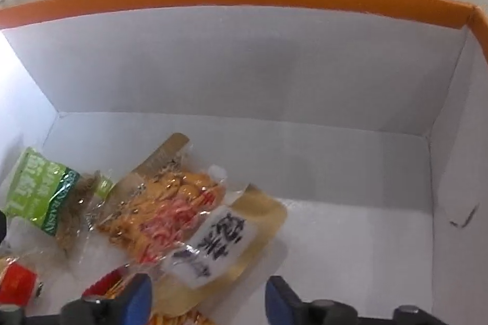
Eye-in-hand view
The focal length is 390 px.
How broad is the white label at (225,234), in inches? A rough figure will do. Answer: I'd put it at 1 inch.
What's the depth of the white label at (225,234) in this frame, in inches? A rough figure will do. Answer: Around 8 inches.
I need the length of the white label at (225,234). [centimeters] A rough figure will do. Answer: It's about 5 centimeters long.
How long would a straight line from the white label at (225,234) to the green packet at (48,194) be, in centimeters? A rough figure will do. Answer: My estimate is 11 centimeters.
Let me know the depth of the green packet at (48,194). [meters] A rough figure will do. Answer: Depth: 0.22 meters.
